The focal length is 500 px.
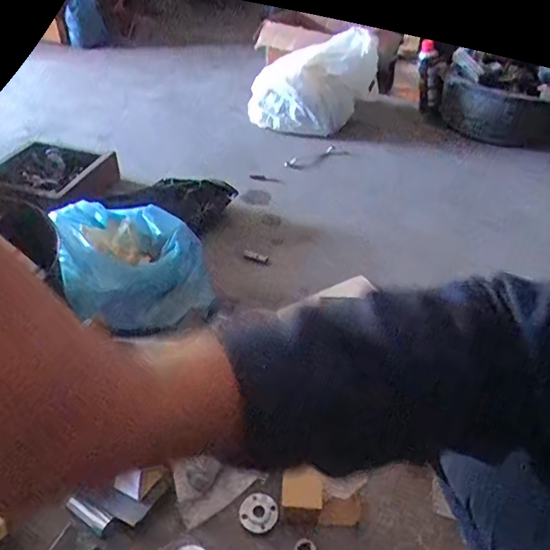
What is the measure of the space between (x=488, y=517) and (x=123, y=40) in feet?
7.32

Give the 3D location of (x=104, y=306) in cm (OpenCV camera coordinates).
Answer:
(-29.4, 5.4, 86.8)

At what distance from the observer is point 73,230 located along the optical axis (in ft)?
2.74

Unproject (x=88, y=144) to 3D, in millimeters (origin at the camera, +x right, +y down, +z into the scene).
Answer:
(-563, -395, 1525)

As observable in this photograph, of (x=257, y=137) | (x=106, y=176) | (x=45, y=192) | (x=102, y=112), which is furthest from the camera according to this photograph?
(x=102, y=112)

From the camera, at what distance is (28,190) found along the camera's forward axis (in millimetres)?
1169

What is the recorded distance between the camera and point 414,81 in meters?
1.75

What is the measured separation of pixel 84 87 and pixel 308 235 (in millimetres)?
1124

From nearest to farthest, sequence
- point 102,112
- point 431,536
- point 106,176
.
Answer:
point 431,536
point 106,176
point 102,112

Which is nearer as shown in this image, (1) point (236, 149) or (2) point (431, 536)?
(2) point (431, 536)

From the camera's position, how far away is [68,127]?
147.9cm

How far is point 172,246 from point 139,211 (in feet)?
0.40

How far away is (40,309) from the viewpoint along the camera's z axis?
0.539ft

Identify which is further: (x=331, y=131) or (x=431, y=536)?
(x=331, y=131)

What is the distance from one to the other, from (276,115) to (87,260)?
965 millimetres

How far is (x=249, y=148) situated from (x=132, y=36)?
1.00 m

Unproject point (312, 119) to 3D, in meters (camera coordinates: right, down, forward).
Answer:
(0.118, -0.488, 1.584)

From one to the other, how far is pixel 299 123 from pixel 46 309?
1535 millimetres

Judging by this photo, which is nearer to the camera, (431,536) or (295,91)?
(431,536)

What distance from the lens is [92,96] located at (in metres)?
1.67

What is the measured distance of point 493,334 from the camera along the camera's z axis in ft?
0.86

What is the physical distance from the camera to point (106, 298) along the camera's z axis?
33.91 inches

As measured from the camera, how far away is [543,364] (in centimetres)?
25.7
